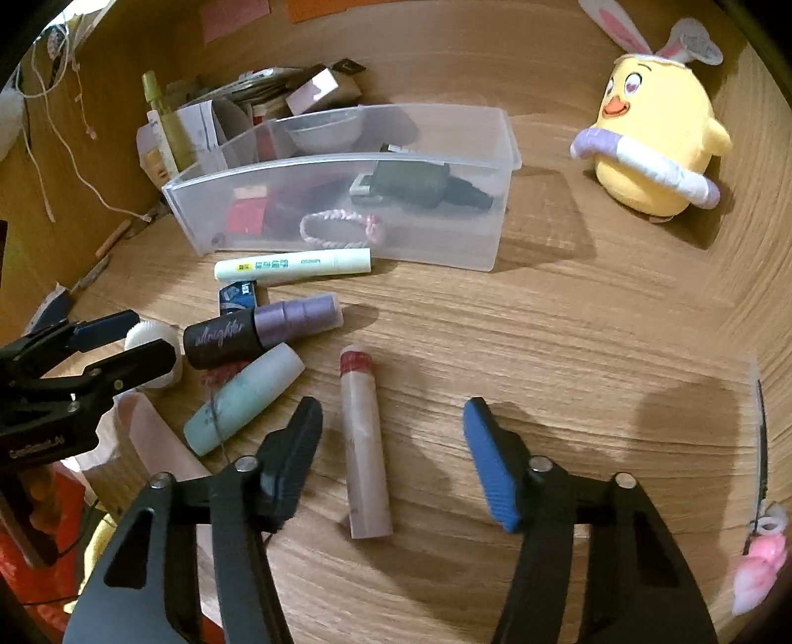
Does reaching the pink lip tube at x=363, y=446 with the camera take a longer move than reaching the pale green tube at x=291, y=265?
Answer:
no
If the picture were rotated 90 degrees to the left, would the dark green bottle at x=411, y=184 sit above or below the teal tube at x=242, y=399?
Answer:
above
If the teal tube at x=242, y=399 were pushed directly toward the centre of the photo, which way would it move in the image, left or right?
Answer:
right
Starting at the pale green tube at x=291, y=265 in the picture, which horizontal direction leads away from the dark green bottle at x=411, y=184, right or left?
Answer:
left
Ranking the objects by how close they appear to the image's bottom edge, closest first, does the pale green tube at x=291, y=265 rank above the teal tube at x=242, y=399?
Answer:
no
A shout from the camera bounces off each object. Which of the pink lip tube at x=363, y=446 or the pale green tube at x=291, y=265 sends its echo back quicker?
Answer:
the pink lip tube
